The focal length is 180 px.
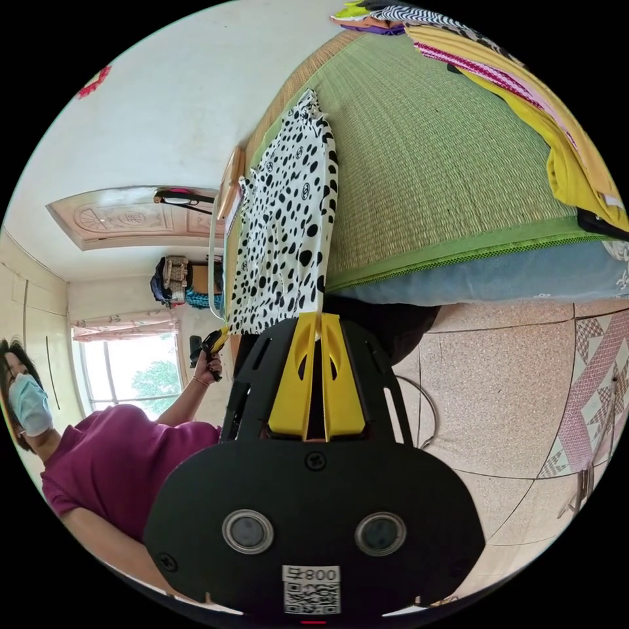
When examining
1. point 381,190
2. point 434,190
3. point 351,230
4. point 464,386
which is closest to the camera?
point 434,190

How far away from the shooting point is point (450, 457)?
20.63 inches

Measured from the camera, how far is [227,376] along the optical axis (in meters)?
2.860

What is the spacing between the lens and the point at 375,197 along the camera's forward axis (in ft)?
0.637

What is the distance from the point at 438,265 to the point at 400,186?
0.344 ft

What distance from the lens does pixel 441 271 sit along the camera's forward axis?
151mm

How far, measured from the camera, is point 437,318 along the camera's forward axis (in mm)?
606

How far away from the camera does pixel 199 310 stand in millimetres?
2645

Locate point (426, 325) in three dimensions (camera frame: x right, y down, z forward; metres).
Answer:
(0.310, 0.015, 0.472)

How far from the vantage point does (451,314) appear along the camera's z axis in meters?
0.560

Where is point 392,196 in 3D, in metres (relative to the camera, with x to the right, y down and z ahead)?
(0.088, -0.144, 0.175)

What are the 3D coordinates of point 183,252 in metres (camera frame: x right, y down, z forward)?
(-1.678, -0.847, 1.849)

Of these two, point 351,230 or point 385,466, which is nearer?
point 385,466

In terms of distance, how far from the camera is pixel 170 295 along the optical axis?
5.977 feet

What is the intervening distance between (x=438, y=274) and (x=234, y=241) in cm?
94.5

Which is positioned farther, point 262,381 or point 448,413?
point 448,413

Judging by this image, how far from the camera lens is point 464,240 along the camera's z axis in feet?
0.399

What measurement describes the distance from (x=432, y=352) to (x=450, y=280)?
23.37 inches

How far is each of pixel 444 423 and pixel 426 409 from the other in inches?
4.01

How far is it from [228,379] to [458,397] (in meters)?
3.191

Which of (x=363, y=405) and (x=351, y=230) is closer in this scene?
(x=363, y=405)

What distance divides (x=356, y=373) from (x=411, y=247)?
0.152 meters

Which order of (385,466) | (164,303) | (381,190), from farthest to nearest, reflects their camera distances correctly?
(164,303) > (381,190) > (385,466)
